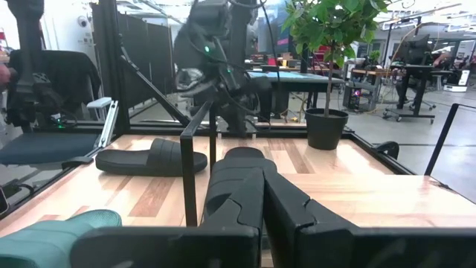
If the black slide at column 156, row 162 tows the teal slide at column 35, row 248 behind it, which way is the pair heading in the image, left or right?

right

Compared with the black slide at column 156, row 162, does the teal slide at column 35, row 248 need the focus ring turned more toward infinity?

no

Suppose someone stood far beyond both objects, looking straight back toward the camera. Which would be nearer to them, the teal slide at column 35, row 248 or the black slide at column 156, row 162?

the black slide

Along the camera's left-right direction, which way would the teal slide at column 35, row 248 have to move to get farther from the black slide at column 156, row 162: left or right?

left

